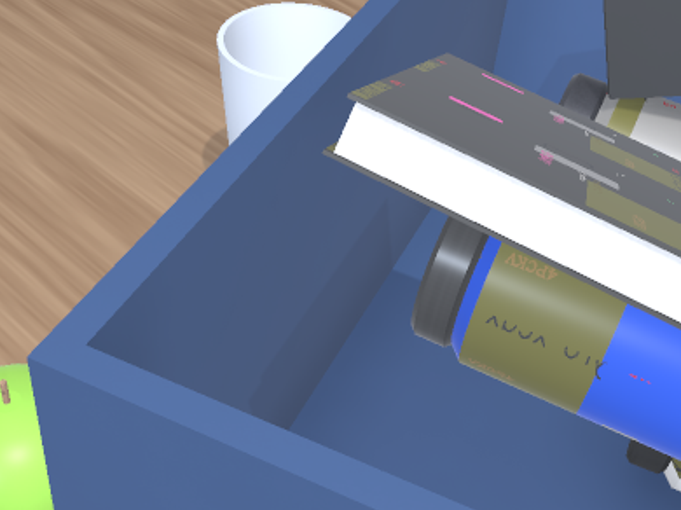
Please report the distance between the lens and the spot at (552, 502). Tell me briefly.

Close to 426 millimetres.

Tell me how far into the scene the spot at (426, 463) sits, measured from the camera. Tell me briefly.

The camera is 435 millimetres from the spot at (426, 463).

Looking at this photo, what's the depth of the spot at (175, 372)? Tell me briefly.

It's about 303 millimetres away.

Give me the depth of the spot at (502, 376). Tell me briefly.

Estimated at 356 millimetres.

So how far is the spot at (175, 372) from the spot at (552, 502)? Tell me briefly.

roughly 193 millimetres

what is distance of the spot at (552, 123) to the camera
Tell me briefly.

309 millimetres or so.

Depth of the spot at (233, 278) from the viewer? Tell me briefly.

321 millimetres.

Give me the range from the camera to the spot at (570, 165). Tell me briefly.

Close to 254 millimetres.

